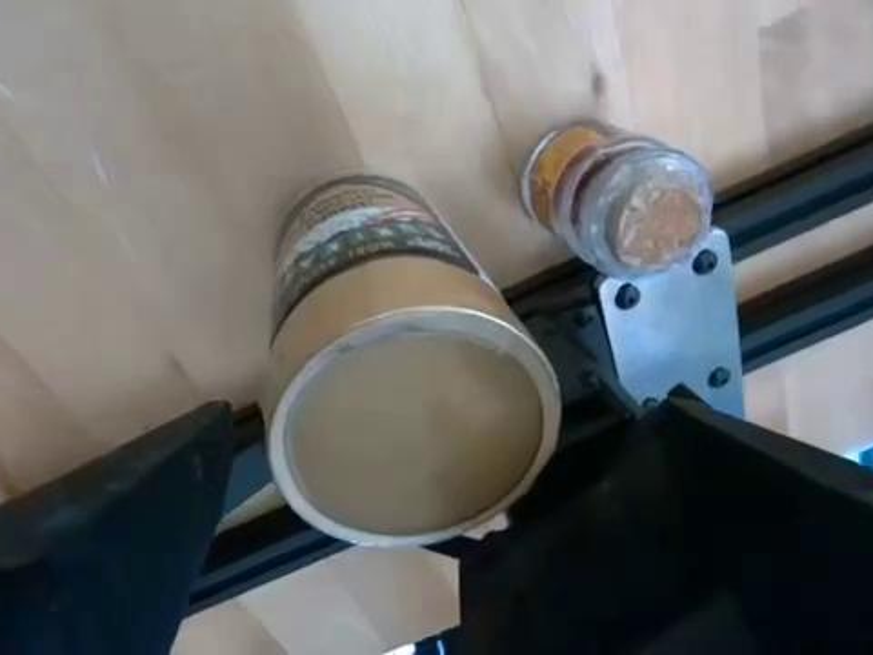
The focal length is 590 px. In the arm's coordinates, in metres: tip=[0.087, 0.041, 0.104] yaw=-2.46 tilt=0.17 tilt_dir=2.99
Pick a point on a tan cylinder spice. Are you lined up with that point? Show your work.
Tan cylinder spice: pixel (413, 428)
Spot straight below the gripper: (441, 408)
Offset right in the image ~ -0.005 m
Offset up in the image ~ -0.005 m
Image right, in the arm's axes = (cos(yaw), sin(yaw)) = (cos(-2.46), sin(-2.46)) = (-0.777, -0.630)
Image up, in the arm's axes = (-sin(yaw), cos(yaw)) = (0.630, -0.777)
Move = offset right * image right + offset up * image up = -0.005 * (-0.777, -0.630) + (-0.005) * (0.630, -0.777) = (0.001, 0.007) m
New position = tip + move = (0.087, 0.041) + (0.001, 0.007) = (0.088, 0.048) m
Distance to move = sqrt(0.001**2 + 0.007**2) = 0.007 m
Lined up (within 0.02 m)? 0.007 < 0.02, so yes
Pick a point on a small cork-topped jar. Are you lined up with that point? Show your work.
Small cork-topped jar: pixel (621, 191)
Spot straight below the gripper: (441, 408)
Offset right in the image ~ 0.061 m
Offset up in the image ~ 0.024 m
Image right, in the arm's axes = (cos(yaw), sin(yaw)) = (cos(-2.46), sin(-2.46)) = (-0.777, -0.630)
Image up, in the arm's axes = (-sin(yaw), cos(yaw)) = (0.630, -0.777)
Move = offset right * image right + offset up * image up = 0.061 * (-0.777, -0.630) + 0.024 * (0.630, -0.777) = (-0.032, -0.057) m
New position = tip + move = (0.087, 0.041) + (-0.032, -0.057) = (0.055, -0.016) m
Distance to move = sqrt((-0.032)**2 + (-0.057)**2) = 0.065 m
Lined up (within 0.02 m)? 0.065 >= 0.02, so no
